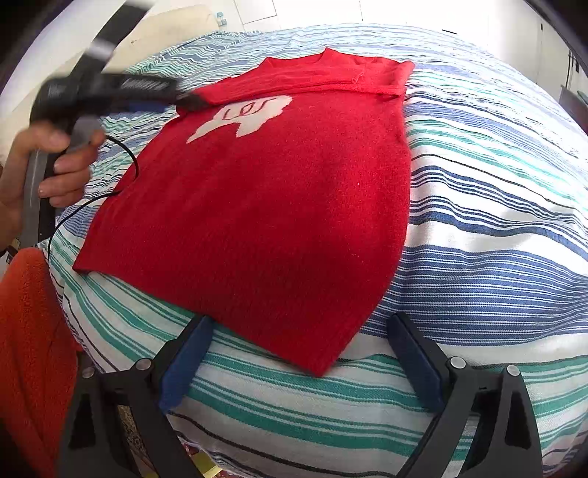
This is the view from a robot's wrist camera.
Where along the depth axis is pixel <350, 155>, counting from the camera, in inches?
About 5.9 in
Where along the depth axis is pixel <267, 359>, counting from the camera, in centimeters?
About 9.6 cm
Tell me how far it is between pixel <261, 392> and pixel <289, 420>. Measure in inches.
About 0.7 in
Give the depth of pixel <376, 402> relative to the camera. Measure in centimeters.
About 7.5 cm
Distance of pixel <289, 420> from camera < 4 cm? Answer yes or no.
No
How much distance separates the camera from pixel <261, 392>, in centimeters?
About 8.7 cm
